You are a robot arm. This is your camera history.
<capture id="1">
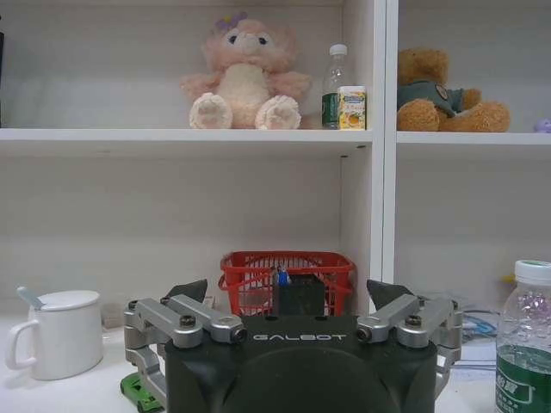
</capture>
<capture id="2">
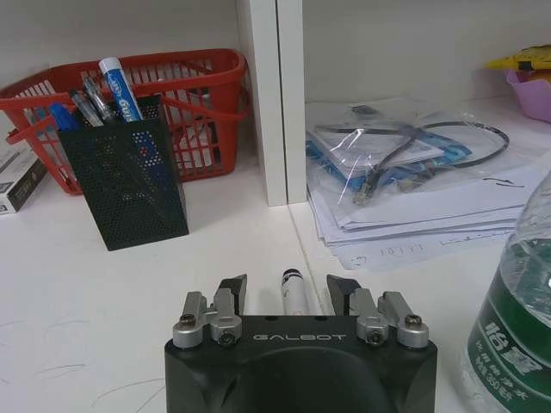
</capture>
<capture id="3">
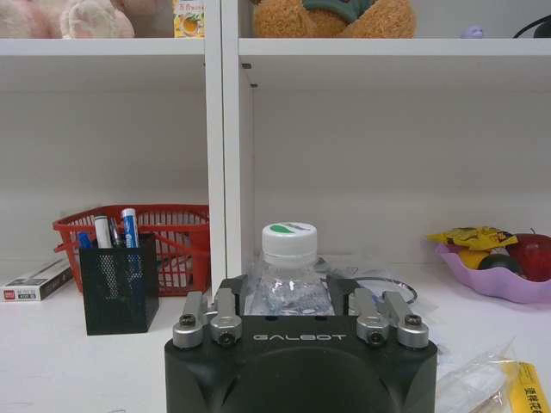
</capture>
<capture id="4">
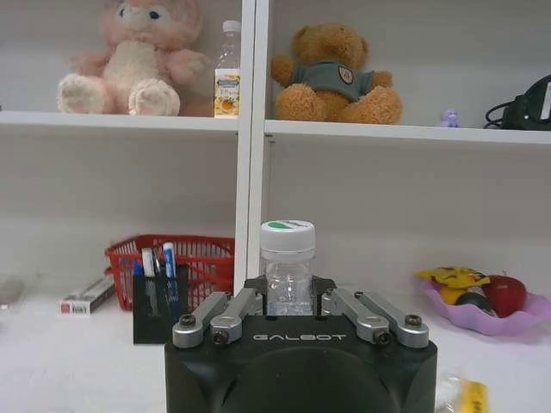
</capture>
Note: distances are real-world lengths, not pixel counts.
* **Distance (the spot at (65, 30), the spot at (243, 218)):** 0.603 metres.
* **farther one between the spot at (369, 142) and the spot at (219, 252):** The spot at (219, 252).
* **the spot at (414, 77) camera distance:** 0.704 metres.
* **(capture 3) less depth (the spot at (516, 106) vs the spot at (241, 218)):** The spot at (241, 218).
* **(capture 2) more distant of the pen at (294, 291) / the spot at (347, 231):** The spot at (347, 231).
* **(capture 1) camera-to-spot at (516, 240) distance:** 0.775 metres.
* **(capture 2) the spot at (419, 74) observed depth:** 0.523 metres.
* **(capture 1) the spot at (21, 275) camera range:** 0.776 metres.
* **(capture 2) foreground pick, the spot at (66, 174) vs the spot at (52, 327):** The spot at (52, 327).
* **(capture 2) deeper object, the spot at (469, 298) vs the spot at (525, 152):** The spot at (525, 152).
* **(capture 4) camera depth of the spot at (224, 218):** 0.758 metres.
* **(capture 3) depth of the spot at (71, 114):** 0.624 metres.
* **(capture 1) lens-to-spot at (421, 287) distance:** 0.782 metres.
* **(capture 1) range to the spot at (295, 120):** 0.559 metres.
